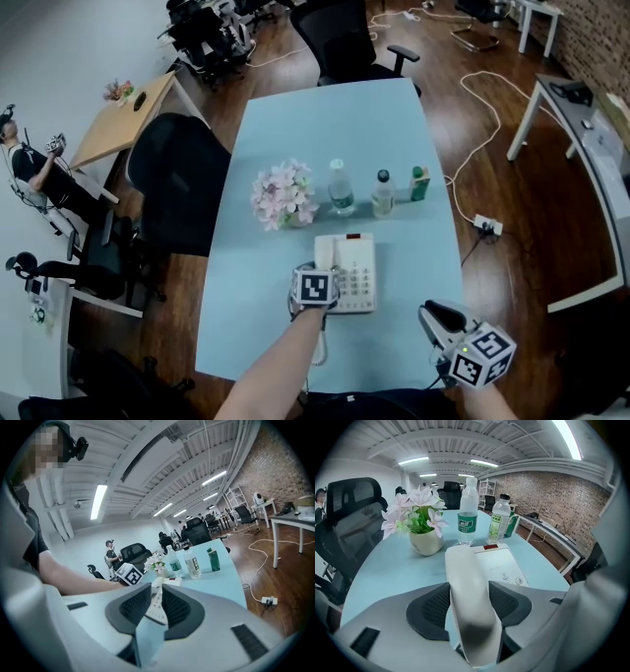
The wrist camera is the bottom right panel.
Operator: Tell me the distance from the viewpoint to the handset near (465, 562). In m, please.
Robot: 0.121 m
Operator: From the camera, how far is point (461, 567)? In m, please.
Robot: 0.117 m
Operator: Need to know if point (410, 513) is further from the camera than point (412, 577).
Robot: Nope
